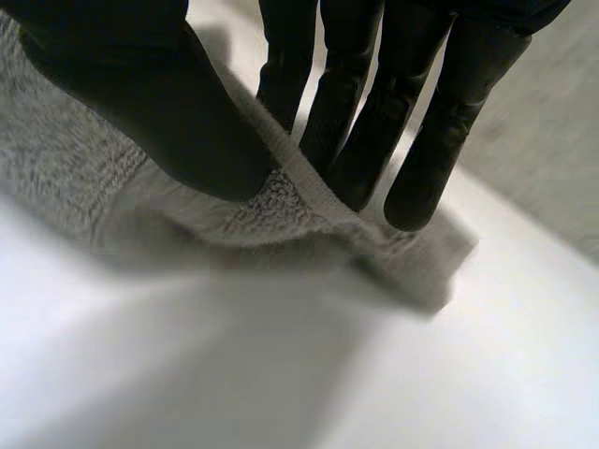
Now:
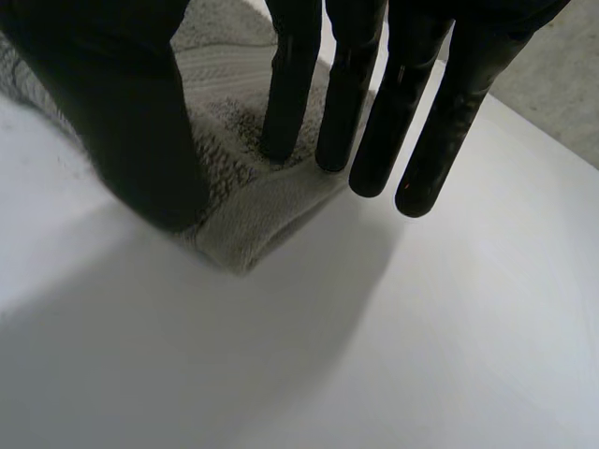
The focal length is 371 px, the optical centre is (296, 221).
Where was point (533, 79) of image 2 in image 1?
out of view
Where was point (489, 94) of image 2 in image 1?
[592, 264]
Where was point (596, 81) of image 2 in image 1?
out of view
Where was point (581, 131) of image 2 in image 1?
out of view
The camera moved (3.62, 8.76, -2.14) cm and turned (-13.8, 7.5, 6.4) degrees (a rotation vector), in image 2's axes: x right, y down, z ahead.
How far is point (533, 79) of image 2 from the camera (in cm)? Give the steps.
Match in image 1: out of view, so can't triangulate
Estimated depth ≈ 54.1 cm
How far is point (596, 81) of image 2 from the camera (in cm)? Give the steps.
Match in image 1: out of view, so can't triangulate
Estimated depth ≈ 51.0 cm
